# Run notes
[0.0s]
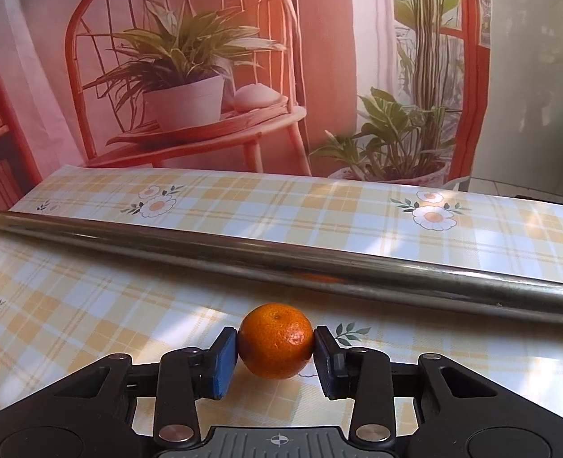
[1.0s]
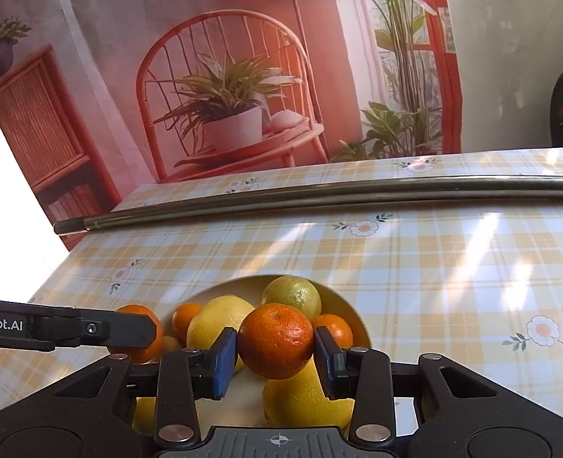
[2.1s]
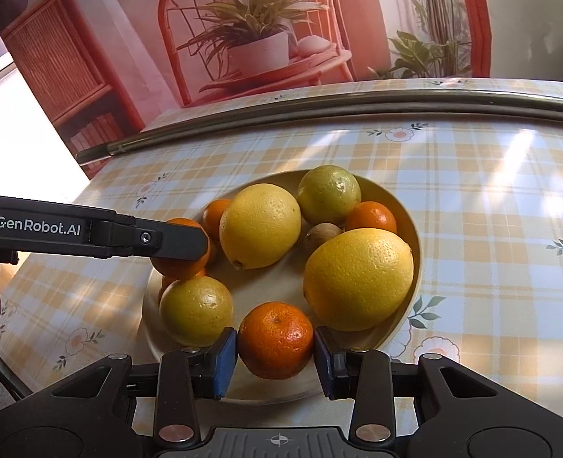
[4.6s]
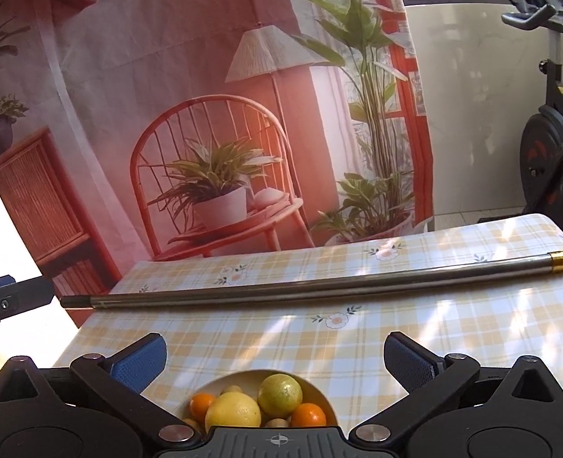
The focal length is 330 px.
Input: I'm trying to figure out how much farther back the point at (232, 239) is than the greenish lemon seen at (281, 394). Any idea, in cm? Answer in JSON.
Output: {"estimate_cm": 57.6}
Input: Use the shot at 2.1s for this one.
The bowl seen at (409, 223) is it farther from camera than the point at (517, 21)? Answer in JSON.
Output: {"estimate": false}
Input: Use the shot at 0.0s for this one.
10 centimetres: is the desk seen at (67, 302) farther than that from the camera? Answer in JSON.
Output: {"estimate": true}
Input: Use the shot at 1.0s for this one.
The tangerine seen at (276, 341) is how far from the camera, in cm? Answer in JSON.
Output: {"estimate_cm": 12.1}
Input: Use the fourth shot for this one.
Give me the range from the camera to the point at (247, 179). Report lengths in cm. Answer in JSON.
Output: {"estimate_cm": 84.2}
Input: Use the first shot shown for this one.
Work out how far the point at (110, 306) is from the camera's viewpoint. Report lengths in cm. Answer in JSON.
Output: {"estimate_cm": 22.6}
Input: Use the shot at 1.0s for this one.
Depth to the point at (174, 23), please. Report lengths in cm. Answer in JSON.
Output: {"estimate_cm": 59.6}
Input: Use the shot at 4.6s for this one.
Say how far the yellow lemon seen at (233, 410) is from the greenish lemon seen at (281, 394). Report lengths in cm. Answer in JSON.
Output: {"estimate_cm": 5.1}
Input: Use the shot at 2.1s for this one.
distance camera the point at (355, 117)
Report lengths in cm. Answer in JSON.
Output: {"estimate_cm": 38.9}
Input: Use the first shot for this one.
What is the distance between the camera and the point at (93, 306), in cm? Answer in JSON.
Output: {"estimate_cm": 22.7}
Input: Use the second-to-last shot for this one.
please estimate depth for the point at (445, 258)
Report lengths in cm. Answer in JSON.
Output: {"estimate_cm": 21.0}
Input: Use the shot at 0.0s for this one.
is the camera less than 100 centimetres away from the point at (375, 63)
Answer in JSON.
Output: {"estimate": true}
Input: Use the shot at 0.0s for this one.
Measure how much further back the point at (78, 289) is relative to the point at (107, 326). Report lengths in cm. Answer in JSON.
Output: {"estimate_cm": 3.3}
